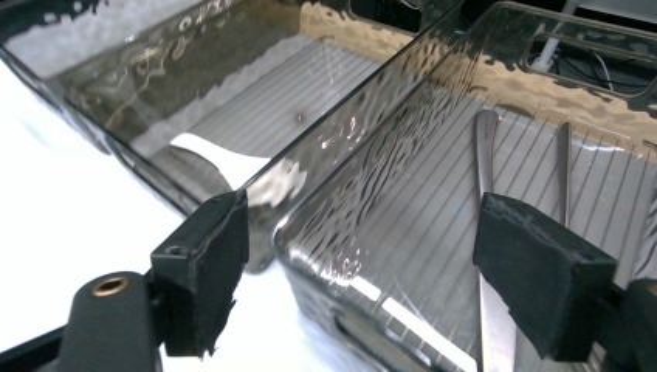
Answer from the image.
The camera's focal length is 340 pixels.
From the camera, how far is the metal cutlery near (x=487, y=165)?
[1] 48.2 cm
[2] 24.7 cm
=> [2] 24.7 cm
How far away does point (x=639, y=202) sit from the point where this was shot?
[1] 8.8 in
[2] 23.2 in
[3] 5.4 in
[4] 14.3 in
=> [1] 8.8 in
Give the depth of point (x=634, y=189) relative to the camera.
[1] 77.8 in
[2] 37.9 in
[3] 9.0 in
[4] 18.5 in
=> [3] 9.0 in
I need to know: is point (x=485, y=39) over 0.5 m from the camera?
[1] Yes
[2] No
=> [2] No
